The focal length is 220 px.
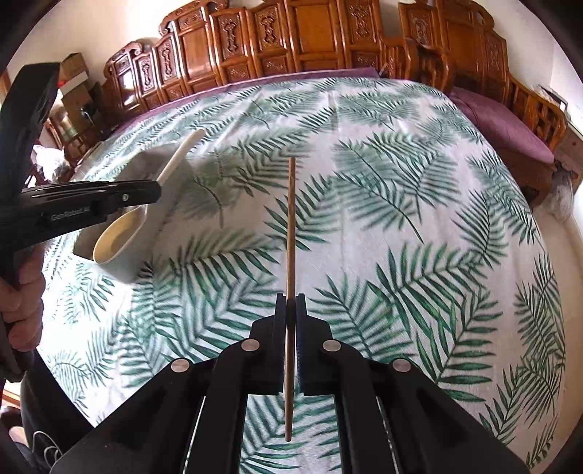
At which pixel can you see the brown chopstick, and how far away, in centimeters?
[290,292], 12.5 centimeters

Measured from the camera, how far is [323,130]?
315 millimetres

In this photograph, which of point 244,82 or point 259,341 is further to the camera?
point 244,82

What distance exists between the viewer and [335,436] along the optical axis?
115 mm

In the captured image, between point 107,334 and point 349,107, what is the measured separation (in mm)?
521

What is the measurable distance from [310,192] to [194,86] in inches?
54.93

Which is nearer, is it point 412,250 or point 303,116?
point 412,250

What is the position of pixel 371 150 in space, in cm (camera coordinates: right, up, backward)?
(11.1, 13.1, -27.2)

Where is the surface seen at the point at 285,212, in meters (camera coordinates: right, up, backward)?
(-0.005, 0.035, -0.232)

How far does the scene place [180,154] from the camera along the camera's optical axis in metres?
0.174

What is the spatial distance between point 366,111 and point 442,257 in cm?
30.8

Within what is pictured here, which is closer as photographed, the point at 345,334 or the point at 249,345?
the point at 249,345

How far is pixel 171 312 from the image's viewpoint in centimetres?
19.0

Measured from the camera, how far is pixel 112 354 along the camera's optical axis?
6.67 inches

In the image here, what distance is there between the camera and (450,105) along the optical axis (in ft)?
1.143

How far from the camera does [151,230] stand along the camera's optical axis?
0.239 m

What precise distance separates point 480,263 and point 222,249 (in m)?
0.263

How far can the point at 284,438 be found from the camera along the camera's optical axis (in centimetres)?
11.9
